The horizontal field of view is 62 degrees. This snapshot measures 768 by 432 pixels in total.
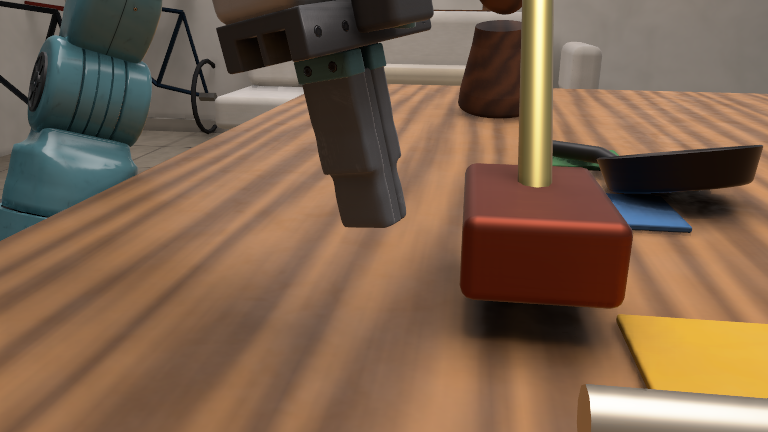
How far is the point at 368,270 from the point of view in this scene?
0.47m

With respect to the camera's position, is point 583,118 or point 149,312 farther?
point 583,118

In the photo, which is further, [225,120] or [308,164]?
[225,120]

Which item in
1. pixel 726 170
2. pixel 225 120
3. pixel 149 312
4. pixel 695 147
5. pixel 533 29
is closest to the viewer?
pixel 149 312

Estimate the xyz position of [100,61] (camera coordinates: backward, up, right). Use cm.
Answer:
(-70.1, 16.9, -31.0)

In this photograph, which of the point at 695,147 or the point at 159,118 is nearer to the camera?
the point at 695,147

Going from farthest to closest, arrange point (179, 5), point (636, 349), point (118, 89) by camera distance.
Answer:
point (179, 5) > point (118, 89) > point (636, 349)

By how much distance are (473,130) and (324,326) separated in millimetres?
689

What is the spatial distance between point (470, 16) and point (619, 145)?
3.72m

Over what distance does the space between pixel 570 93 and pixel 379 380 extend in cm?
130.2

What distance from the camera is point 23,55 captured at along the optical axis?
4398 mm

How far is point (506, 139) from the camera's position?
94.8 centimetres

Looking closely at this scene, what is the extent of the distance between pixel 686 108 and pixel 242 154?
91.7 centimetres

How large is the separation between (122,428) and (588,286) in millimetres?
241

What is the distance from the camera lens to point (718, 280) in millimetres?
454

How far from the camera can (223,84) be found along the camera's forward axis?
5.05 metres

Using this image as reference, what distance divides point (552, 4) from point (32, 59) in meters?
4.89

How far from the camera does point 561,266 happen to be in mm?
342

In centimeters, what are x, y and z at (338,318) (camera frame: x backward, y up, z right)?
(-39.2, -6.3, -2.8)

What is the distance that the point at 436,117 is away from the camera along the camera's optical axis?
1.14m

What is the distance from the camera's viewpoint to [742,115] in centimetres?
119.9

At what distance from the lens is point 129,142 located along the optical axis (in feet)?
2.43

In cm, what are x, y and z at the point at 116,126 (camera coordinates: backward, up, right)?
(-72.0, 10.1, -30.1)
